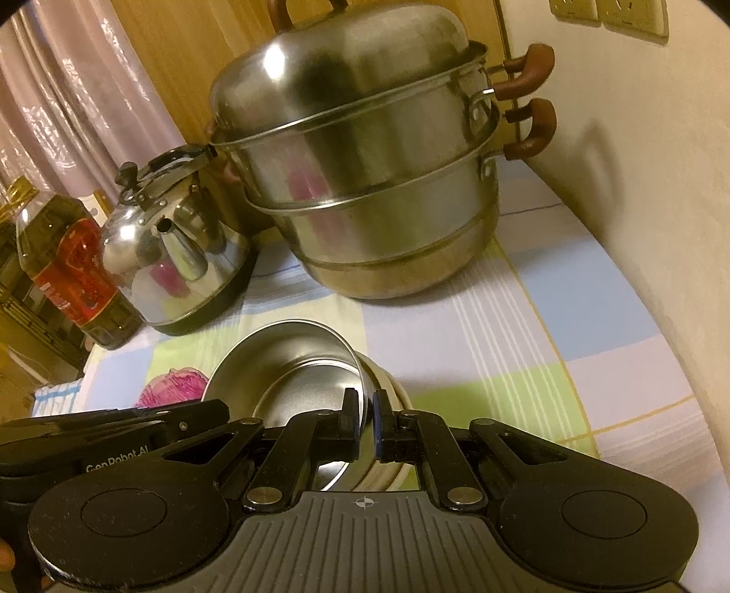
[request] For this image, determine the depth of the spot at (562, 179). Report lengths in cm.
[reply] Around 38.3 cm.
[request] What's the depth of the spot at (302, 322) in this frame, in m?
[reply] 0.183 m or so.
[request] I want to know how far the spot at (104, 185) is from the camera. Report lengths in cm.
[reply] The depth is 116.7 cm.
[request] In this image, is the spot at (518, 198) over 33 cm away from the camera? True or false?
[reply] true
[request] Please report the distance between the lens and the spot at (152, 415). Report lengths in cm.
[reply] 13.9 cm.
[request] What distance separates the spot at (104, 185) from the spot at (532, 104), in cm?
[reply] Looks like 170.2 cm.
